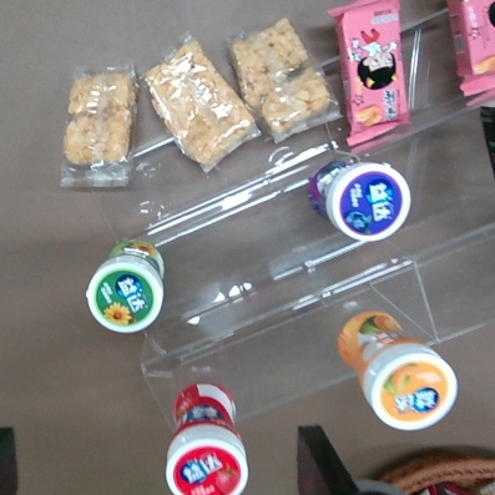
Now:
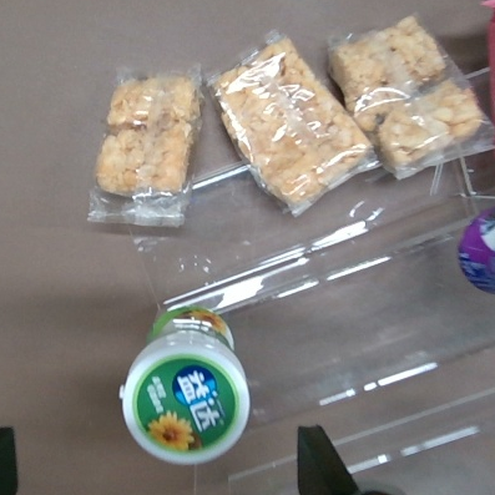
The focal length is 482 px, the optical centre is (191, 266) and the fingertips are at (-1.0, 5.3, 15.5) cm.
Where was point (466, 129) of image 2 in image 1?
[319, 105]
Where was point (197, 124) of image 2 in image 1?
[134, 108]
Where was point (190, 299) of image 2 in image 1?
[139, 236]
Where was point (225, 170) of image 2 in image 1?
[157, 141]
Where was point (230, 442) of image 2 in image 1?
[152, 317]
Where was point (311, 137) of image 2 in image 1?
[213, 116]
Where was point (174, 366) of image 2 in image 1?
[115, 275]
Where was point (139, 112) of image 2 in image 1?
[90, 104]
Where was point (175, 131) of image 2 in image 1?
[117, 117]
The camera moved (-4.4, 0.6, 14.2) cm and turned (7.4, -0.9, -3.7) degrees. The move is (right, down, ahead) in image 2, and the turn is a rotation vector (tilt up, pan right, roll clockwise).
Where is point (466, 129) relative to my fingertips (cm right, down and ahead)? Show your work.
Same point in image 1: (319, 105)
Lens distortion: small
With the camera's turn undone = (319, 105) rotated by (-7.4, 0.9, 3.7) degrees = (331, 180)
Disparity in x = 331 − 466 = -135 px
Pixels from centre = 331 − 191 = 140 px
Depth = (focal length × move right − pixels from centre × move ahead) ÷ disparity = (482 × (-4.4) − 140 × 14.2) ÷ (-135) = (-2120.8 − 1988) ÷ (-135) = -4108.8 ÷ (-135) = 30.4 cm
Right of the camera ≈ 17.6 cm
Down from the camera ≈ -8.8 cm
From the fingertips = (right, down, depth) − fingertips = (17.6, -8.8, 30.4) − (-1.0, 5.3, 15.5) = (18.6, -14.1, 14.9) cm
Between the fingers? no
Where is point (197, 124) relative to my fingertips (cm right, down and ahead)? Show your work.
Same point in image 1: (134, 108)
Lens distortion: small
With the camera's turn undone = (134, 108) rotated by (-7.4, 0.9, 3.7) degrees = (151, 172)
Disparity in y = 172 − 124 = 48 px
Pixels from centre = 172 − 266 = -94 px
Depth = (focal length × move down − pixels from centre × move ahead) ÷ disparity = (482 × 0.6 − (-94) × 14.2) ÷ 48 = (289.2 − (-1334.8)) ÷ 48 = 1624 ÷ 48 = 33.8 cm
Right of the camera = (x − centre x) × depth ÷ focal length = (197 − 191) × 33.8 ÷ 482 = 0.4 cm
Down from the camera = (y − centre y) × depth ÷ focal length = (124 − 266) × 33.8 ÷ 482 = -10.0 cm
From the fingertips = (right, down, depth) − fingertips = (0.4, -10.0, 33.8) − (-1.0, 5.3, 15.5) = (1.4, -15.3, 18.3) cm
Between the fingers? no
